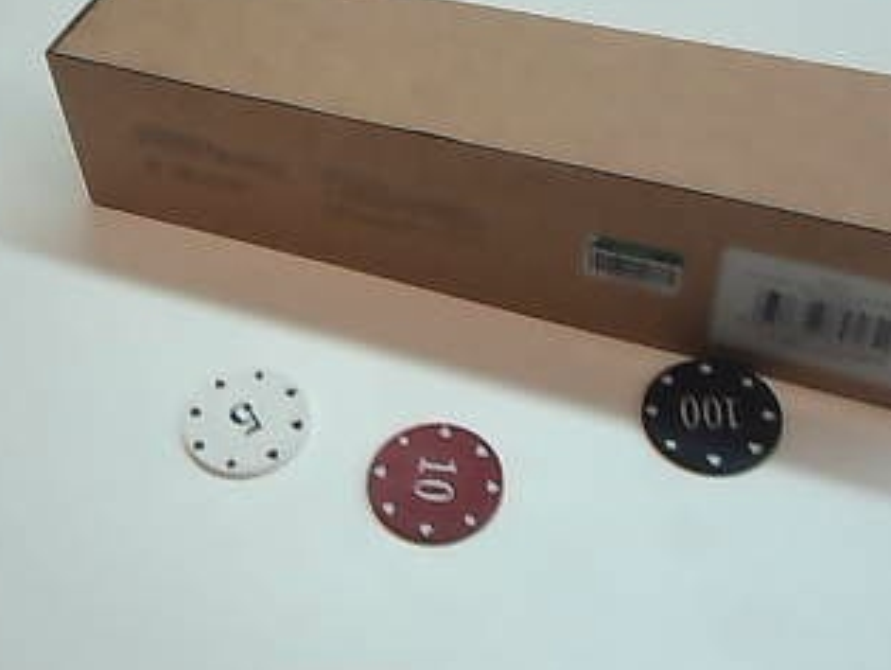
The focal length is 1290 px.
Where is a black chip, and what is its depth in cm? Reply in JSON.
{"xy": [707, 413], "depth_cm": 37.0}
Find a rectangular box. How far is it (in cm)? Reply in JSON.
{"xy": [815, 222], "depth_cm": 33.3}
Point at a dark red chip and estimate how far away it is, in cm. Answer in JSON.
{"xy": [438, 472], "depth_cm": 36.6}
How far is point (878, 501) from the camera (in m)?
0.349
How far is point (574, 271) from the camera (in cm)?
38.0
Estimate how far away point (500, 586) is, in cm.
34.2
